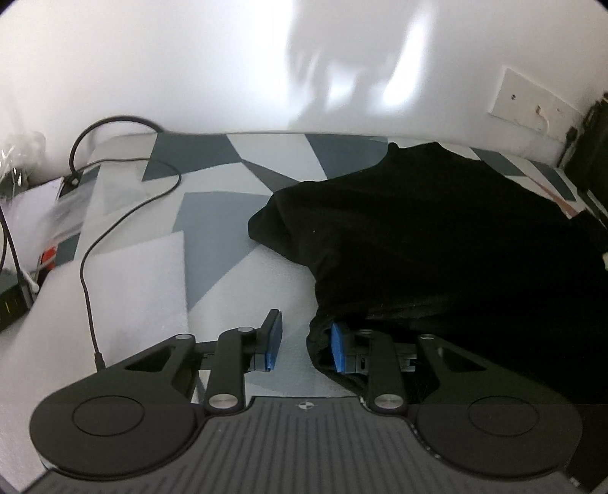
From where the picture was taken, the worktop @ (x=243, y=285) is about 18.9 cm away.
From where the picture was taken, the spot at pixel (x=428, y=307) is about 15.7 cm away.
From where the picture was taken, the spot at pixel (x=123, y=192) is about 24.0 cm away.
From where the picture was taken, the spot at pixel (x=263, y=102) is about 29.9 cm away.
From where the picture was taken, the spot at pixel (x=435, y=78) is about 29.9 cm away.
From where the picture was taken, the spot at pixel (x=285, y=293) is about 18.7 cm away.
